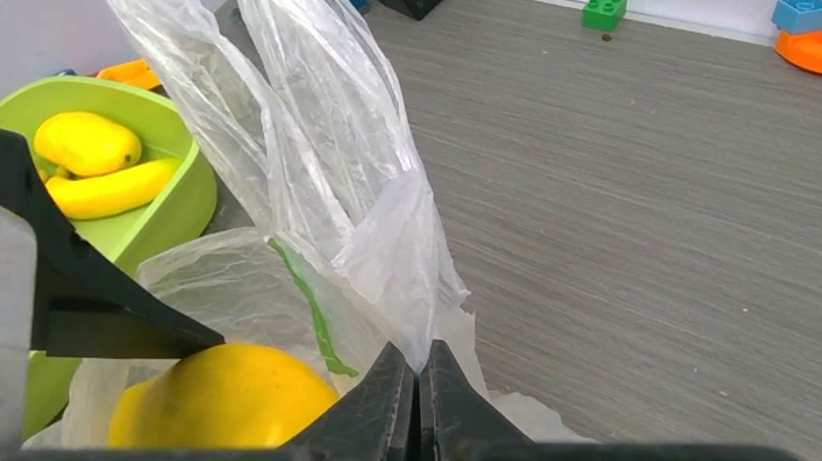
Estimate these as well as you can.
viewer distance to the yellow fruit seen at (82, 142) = 563 mm.
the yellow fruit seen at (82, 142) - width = 61 mm.
